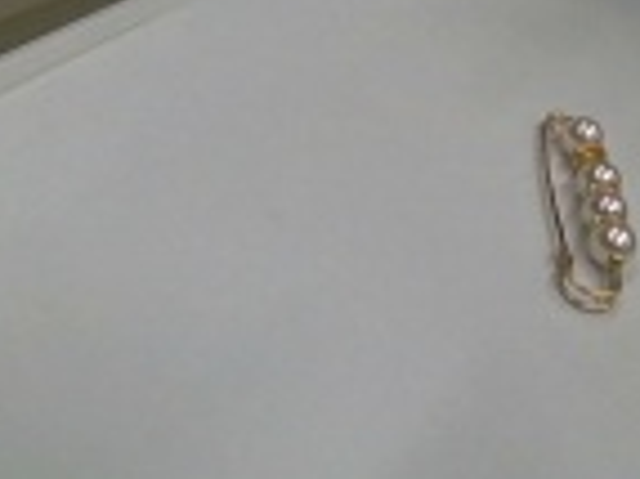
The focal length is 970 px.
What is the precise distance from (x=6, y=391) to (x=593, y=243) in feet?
0.468

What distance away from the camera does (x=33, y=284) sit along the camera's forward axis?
0.197 metres

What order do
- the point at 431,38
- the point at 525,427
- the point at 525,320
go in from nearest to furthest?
the point at 525,427 < the point at 525,320 < the point at 431,38

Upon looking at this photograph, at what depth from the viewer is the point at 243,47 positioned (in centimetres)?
27.9

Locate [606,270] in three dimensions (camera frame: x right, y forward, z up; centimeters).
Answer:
(7.0, 24.0, -0.7)

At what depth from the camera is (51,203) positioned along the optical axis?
0.215 meters

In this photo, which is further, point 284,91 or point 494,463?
point 284,91

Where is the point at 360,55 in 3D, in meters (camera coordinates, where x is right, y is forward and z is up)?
(0.012, 0.290, 0.056)

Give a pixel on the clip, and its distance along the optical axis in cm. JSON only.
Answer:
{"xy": [593, 208], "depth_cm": 25.0}

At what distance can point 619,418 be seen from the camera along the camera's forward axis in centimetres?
20.9

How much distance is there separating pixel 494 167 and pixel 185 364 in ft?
0.367

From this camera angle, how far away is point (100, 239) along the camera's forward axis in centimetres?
21.0

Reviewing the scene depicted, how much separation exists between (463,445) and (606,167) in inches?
3.91

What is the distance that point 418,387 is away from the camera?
0.201m

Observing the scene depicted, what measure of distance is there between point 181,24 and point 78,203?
85 millimetres

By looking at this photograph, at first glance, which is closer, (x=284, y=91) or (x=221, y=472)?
(x=221, y=472)

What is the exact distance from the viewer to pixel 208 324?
0.658 feet

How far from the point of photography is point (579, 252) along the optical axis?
0.244m
